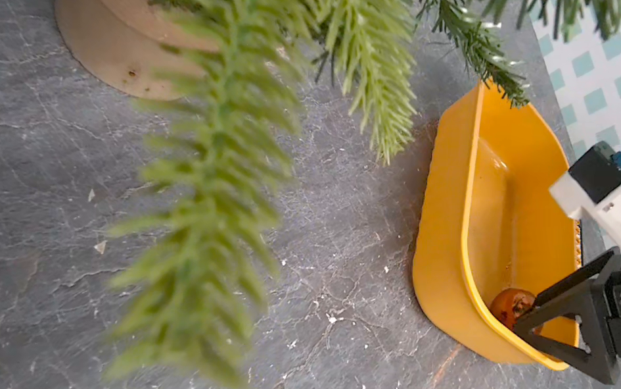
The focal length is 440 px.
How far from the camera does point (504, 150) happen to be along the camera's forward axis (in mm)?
479

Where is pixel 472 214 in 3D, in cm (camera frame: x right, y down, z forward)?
(16.6, 1.9, 42.3)

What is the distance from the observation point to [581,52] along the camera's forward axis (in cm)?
67.8

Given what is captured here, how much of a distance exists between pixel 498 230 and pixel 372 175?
0.180m

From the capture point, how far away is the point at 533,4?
0.106 metres

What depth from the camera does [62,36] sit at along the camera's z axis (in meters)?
0.256

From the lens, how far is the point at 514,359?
1.040ft

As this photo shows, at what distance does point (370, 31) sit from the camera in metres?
0.112

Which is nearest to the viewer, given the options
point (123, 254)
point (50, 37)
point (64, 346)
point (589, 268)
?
point (64, 346)

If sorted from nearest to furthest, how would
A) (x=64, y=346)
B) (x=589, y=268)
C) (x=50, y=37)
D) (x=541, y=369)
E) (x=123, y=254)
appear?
(x=64, y=346), (x=123, y=254), (x=50, y=37), (x=589, y=268), (x=541, y=369)

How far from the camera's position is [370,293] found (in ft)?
1.026

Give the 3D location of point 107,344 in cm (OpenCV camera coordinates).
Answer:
(-8.8, 6.4, 21.3)

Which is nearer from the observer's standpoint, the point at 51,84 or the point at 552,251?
the point at 51,84

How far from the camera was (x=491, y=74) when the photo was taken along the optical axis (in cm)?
22.0

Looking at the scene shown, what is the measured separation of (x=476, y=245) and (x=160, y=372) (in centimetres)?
30.3

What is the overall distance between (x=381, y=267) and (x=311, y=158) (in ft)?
0.302

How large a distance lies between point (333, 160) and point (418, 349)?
0.150 m

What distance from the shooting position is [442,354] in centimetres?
33.2

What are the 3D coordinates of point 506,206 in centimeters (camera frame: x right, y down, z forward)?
(22.3, 1.2, 46.8)

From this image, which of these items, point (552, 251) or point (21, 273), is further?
point (552, 251)

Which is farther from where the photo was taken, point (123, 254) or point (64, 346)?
point (123, 254)
